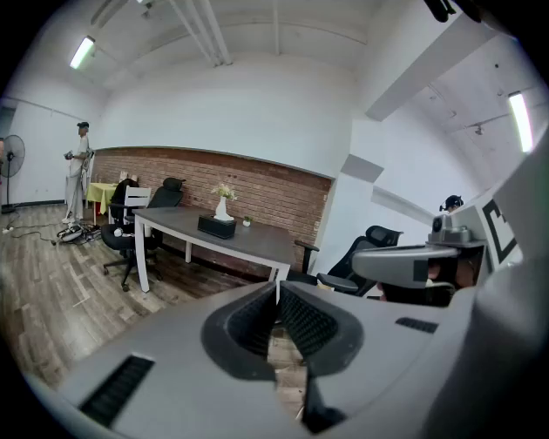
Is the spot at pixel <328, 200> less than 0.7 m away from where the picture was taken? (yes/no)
no

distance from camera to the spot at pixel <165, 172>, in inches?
Roughly 56.8 in.

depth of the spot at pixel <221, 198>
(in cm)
Estimated at 126.5 cm.

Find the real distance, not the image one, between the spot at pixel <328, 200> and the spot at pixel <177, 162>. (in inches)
They're about 76.5 in apart.

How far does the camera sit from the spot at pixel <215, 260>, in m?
Roughly 1.563 m.

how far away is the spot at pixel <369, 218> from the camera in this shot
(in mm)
The spot at pixel <369, 218> sits about 1319 mm away.

